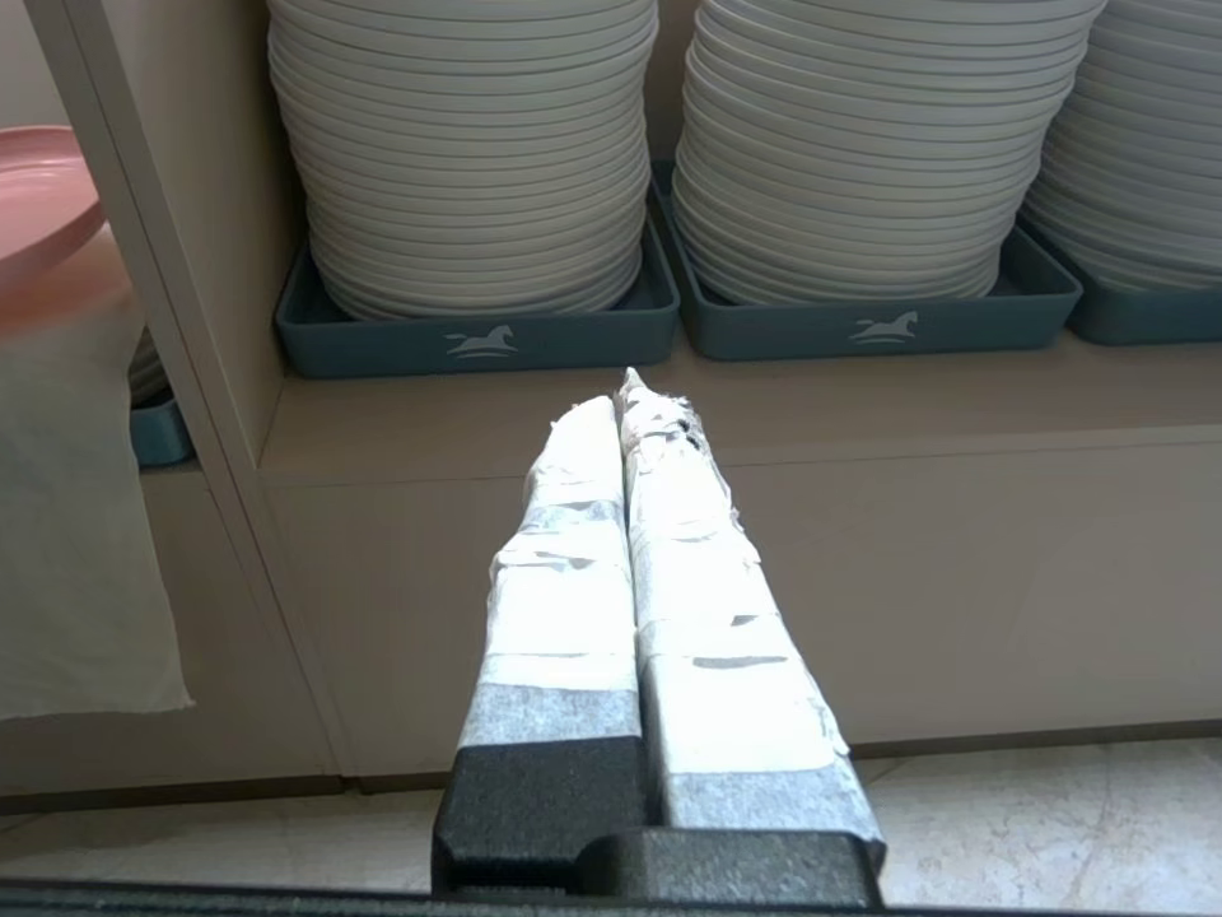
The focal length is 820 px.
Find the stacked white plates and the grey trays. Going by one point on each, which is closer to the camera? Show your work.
Stacked white plates: pixel (467, 140), depth ≈ 45.4 cm
Grey trays: pixel (479, 338), depth ≈ 52.2 cm
Depths: 45.4 < 52.2
Closer to the camera: stacked white plates
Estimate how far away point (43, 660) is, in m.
0.538
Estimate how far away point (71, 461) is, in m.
0.458
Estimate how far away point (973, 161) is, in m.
0.474
